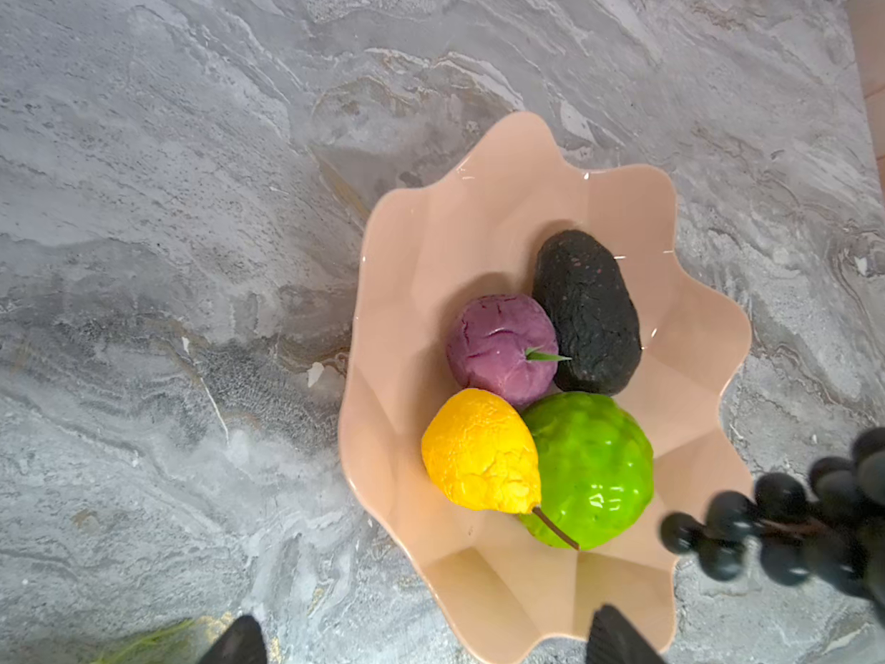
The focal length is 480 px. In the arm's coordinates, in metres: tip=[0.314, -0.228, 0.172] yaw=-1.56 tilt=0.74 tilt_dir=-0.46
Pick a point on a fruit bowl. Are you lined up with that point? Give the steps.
Fruit bowl: pixel (426, 269)
Where the gripper would land if lowered straight down: (294, 530)
Offset right in the image ≈ 0.055 m
Offset up in the image ≈ 0.123 m
Image right, in the arm's axes = (cos(yaw), sin(yaw)) = (cos(-1.56), sin(-1.56)) = (0.011, -1.000)
Image up, in the arm's axes = (-sin(yaw), cos(yaw)) = (1.000, 0.011)
Move = offset right × image right + offset up × image up = 0.055 × (0.011, -1.000) + 0.123 × (1.000, 0.011) = (0.124, -0.054) m
New position = tip + move = (0.314, -0.228) + (0.124, -0.054) = (0.438, -0.282) m
Distance to move = √(0.124² + (-0.054)²) = 0.135 m
Lined up (within 0.02 m)? 0.135 ≥ 0.02, so no
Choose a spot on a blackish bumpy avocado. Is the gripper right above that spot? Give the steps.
Blackish bumpy avocado: pixel (588, 314)
Where the gripper would land if lowered straight down: (294, 530)
Offset right in the image ≈ 0.137 m
Offset up in the image ≈ 0.103 m
Image right, in the arm's axes = (cos(yaw), sin(yaw)) = (cos(-1.56), sin(-1.56)) = (0.011, -1.000)
Image up, in the arm's axes = (-sin(yaw), cos(yaw)) = (1.000, 0.011)
Move = offset right × image right + offset up × image up = 0.137 × (0.011, -1.000) + 0.103 × (1.000, 0.011) = (0.105, -0.136) m
New position = tip + move = (0.314, -0.228) + (0.105, -0.136) = (0.419, -0.364) m
Distance to move = √(0.105² + (-0.136)²) = 0.172 m
Lined up (within 0.02 m)? 0.172 ≥ 0.02, so no
